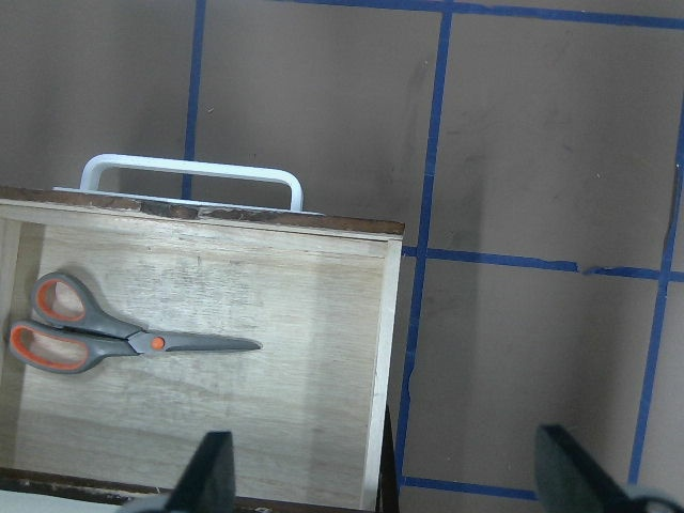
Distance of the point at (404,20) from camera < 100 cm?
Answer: Yep.
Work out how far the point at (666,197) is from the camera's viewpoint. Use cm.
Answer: 48.4
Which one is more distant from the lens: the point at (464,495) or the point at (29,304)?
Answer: point at (464,495)
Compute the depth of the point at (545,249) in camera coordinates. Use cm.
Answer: 49.4
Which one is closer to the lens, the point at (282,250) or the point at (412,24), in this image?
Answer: point at (282,250)
